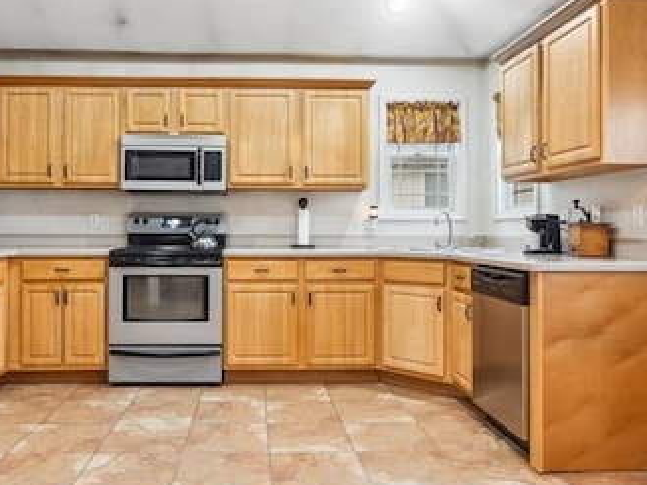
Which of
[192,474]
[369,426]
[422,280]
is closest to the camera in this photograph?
[192,474]

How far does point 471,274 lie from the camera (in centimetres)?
354

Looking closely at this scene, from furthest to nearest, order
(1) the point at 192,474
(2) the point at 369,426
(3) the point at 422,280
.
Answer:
(3) the point at 422,280, (2) the point at 369,426, (1) the point at 192,474

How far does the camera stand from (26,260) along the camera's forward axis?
398 cm

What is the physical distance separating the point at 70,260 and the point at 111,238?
649 mm

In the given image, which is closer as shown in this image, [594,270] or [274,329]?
[594,270]

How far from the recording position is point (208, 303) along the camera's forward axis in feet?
13.5

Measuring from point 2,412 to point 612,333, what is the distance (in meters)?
3.31

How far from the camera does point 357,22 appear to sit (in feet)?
15.0

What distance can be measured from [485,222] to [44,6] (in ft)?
12.4

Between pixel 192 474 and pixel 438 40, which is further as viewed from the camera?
pixel 438 40

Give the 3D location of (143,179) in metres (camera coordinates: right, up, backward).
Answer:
(-1.35, 0.47, -4.35)

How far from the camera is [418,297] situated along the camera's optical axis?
408cm

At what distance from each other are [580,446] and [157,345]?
8.61 ft

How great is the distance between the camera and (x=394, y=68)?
4.98 metres

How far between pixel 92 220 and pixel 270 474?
283cm

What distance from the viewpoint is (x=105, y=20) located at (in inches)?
170

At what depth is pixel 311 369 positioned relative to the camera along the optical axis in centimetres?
427

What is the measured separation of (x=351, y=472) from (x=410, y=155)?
2.97m

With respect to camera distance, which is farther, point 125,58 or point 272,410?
point 125,58

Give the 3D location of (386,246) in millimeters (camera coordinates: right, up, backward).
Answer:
(497, -32, -4966)

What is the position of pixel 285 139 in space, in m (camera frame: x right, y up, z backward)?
(-0.30, 0.78, -4.53)

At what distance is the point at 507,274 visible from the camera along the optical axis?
10.0 feet
